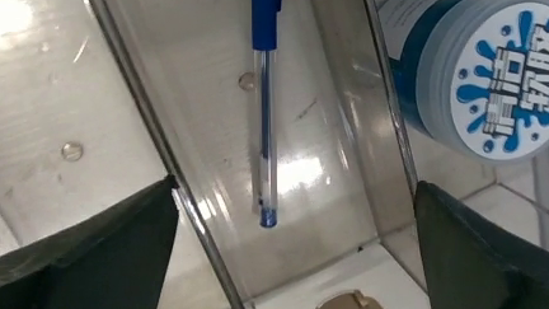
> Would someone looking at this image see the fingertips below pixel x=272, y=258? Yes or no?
No
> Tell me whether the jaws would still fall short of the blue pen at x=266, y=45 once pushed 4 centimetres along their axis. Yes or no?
Yes
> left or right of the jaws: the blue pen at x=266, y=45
left
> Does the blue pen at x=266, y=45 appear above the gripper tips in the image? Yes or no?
Yes
